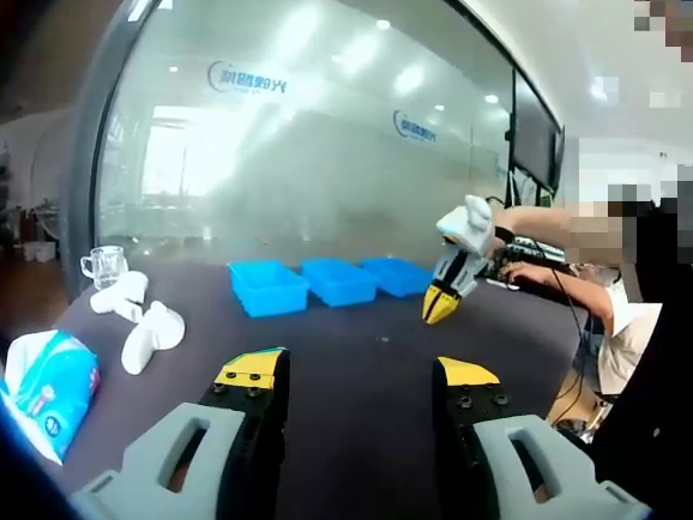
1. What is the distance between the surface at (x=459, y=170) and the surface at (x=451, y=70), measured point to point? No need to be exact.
about 53 cm
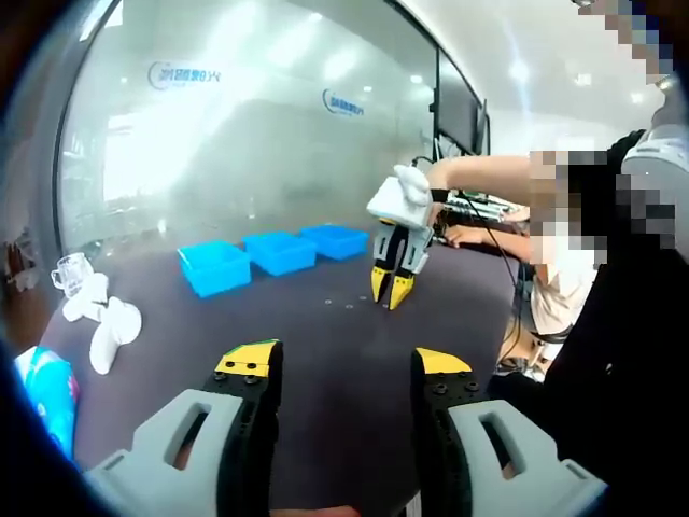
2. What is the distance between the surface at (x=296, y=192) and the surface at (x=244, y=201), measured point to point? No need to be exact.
about 20 cm
